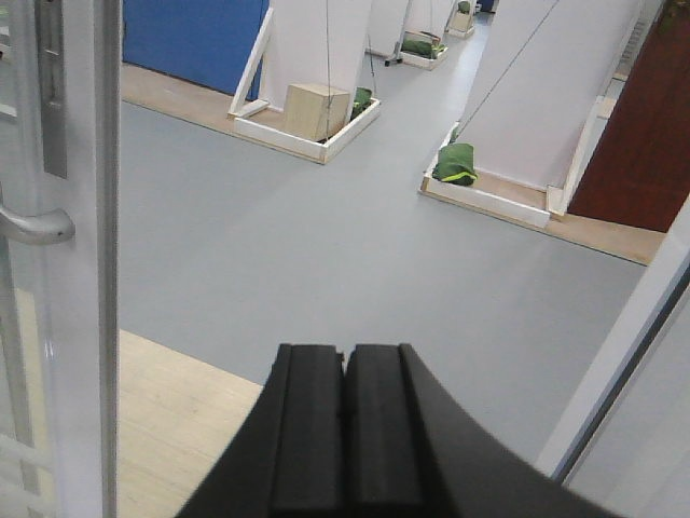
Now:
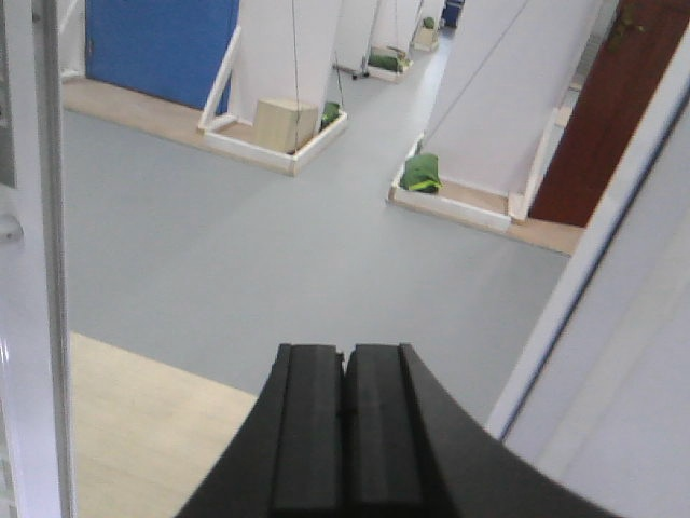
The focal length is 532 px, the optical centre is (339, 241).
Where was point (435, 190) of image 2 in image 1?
[469, 182]
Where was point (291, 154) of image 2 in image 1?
[322, 142]
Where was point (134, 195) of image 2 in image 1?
[163, 181]
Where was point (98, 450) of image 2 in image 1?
[121, 445]
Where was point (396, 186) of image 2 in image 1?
[429, 177]
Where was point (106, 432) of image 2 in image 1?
[129, 426]
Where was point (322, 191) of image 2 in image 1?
[353, 181]
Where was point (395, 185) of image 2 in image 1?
[428, 175]
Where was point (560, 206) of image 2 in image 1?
[601, 202]
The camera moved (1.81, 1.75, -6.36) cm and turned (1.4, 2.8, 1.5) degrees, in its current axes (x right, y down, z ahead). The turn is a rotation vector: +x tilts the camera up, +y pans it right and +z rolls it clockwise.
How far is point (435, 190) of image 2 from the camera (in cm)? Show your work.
Same point in image 1: (469, 182)
Lens distortion: small
With the camera's turn undone = (469, 182) rotated by (-1.4, -2.8, -1.5) degrees = (440, 193)
Disparity in x = 440 - 435 = 5 px, too small to triangulate
Depth ≈ 266.9 cm
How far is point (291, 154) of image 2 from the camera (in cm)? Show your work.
Same point in image 1: (322, 142)
Lens distortion: small
With the camera's turn undone = (322, 142) rotated by (-1.4, -2.8, -1.5) degrees = (294, 156)
Disparity in x = 294 - 291 = 3 px, too small to triangulate
Depth ≈ 284.5 cm
